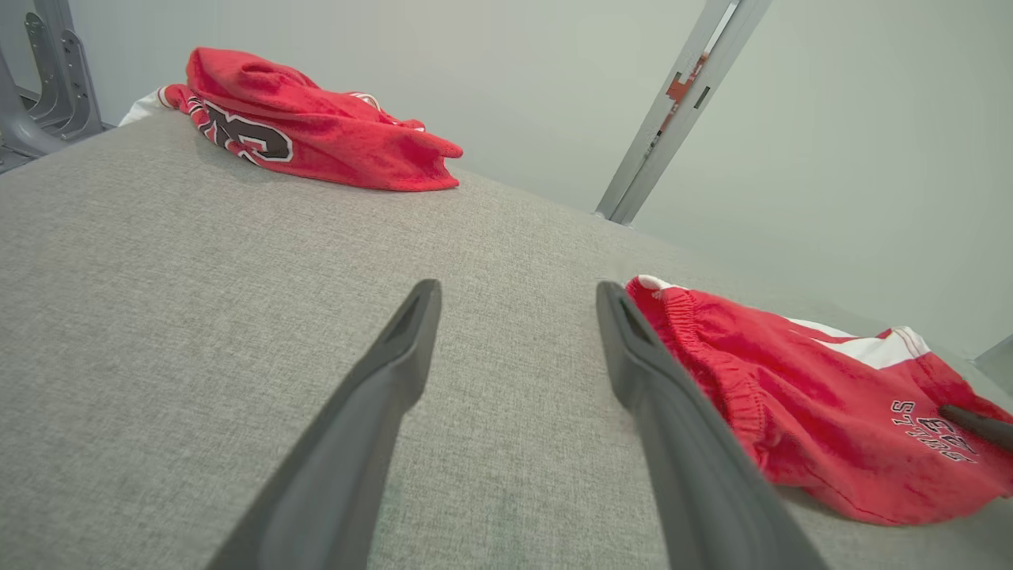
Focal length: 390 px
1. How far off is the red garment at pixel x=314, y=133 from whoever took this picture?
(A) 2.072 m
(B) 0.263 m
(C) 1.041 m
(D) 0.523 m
B
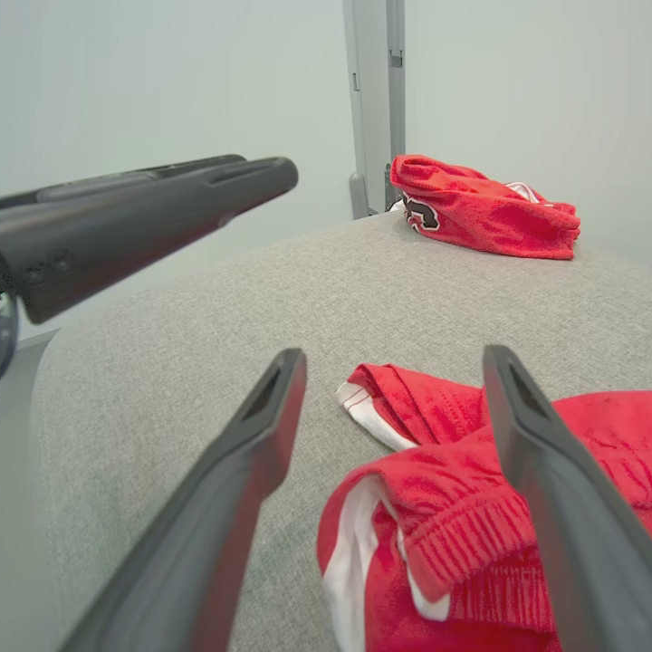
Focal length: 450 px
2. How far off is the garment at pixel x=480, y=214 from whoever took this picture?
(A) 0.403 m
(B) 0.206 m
A
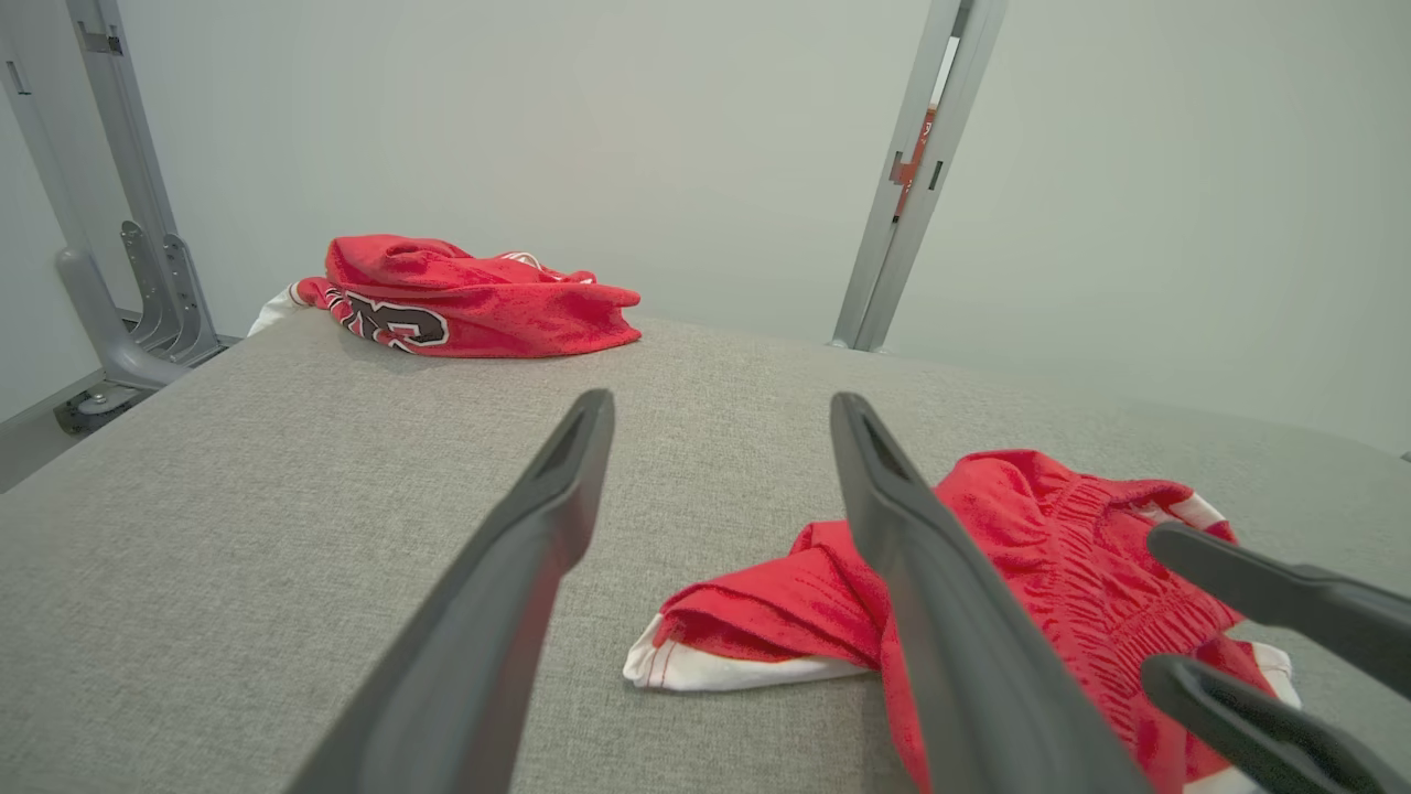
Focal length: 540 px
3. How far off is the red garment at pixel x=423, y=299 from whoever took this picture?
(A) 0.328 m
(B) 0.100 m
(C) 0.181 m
A
